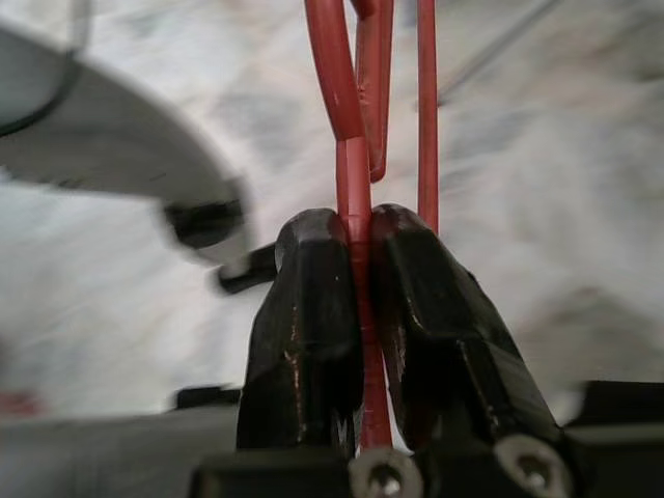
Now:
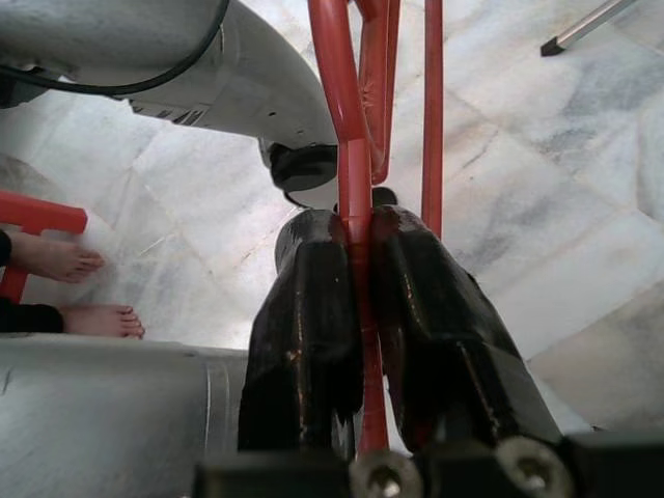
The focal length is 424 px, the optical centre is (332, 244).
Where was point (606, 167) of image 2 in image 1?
[489, 201]
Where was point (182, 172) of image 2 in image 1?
[88, 238]
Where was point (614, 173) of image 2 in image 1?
[496, 206]
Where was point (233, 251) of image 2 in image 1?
[149, 314]
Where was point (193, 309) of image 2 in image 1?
[107, 381]
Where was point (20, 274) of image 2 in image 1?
out of view
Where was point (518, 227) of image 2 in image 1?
hidden
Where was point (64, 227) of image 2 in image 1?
out of view
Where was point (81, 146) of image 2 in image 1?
out of view
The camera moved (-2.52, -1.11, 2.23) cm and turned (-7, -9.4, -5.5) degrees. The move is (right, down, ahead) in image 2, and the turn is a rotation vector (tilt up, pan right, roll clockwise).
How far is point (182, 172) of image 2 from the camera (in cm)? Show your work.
In image 1: (88, 238)
Lens distortion: small
With the camera's turn undone = (88, 238) rotated by (7, 9.4, 5.5) degrees = (175, 169)
Shift in x = 175 - 182 = -7 px, too small to triangulate
Depth by eye ≈ 96.0 cm
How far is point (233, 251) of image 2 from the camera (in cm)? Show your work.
In image 1: (149, 314)
Lens distortion: small
With the camera's turn undone = (149, 314) rotated by (7, 9.4, 5.5) degrees = (225, 246)
Shift in x = 225 - 233 = -8 px, too small to triangulate
Depth by eye ≈ 87.3 cm
